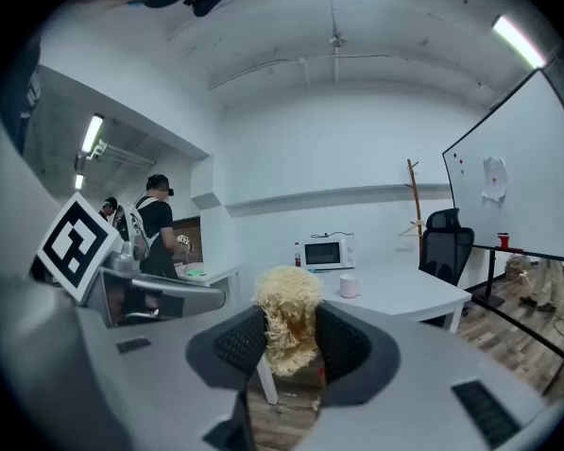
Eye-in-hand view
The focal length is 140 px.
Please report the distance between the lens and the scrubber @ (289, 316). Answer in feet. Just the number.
0.3
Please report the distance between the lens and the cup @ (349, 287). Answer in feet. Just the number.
1.8
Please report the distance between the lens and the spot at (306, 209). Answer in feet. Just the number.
5.1
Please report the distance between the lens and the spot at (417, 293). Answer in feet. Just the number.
1.4
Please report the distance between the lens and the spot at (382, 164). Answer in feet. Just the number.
3.9
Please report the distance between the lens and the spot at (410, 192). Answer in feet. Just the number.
3.9
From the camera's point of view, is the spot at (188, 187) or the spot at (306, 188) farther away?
spot at (188, 187)
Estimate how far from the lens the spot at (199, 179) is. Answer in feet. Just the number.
5.3
